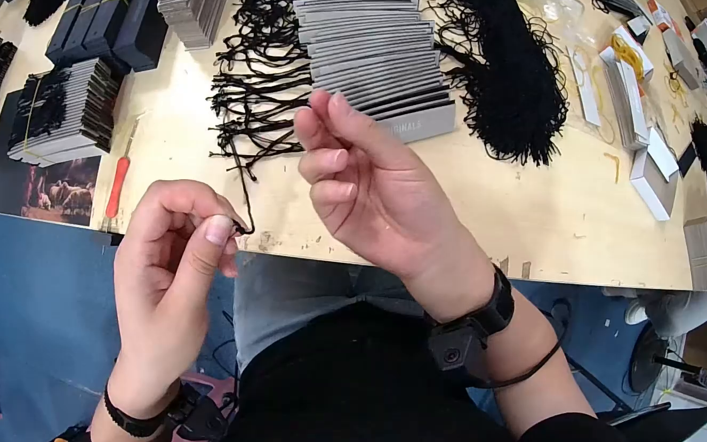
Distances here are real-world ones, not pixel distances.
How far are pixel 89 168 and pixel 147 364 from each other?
0.274 m

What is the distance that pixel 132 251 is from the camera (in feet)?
0.438

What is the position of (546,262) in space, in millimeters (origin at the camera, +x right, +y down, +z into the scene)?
(214, 43, 315)

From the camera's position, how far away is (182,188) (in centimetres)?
14.2

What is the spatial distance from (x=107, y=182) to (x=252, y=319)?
0.864 feet

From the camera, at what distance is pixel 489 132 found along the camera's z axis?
0.318 meters

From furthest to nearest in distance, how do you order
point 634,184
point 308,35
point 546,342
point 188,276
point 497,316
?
point 634,184 → point 308,35 → point 546,342 → point 497,316 → point 188,276

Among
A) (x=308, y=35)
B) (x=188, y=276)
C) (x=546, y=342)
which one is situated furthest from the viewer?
(x=308, y=35)

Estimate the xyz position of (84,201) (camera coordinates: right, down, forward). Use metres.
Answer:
(-0.298, -0.026, 0.275)

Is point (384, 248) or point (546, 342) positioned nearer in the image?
point (384, 248)

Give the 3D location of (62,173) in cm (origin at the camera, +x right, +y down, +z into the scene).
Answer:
(-34.5, -6.3, 27.5)

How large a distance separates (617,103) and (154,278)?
0.572 meters

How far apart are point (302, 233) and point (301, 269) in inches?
5.87

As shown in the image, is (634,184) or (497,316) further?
(634,184)

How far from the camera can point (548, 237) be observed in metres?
0.318

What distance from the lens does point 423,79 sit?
0.959ft

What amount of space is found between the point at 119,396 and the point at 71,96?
0.286 m

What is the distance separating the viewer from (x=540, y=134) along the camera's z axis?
1.062ft

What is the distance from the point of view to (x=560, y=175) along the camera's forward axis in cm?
32.7

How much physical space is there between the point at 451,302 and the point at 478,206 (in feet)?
0.437

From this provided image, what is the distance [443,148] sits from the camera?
0.314 meters

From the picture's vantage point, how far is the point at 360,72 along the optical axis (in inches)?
11.34

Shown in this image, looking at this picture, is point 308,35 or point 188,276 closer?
point 188,276
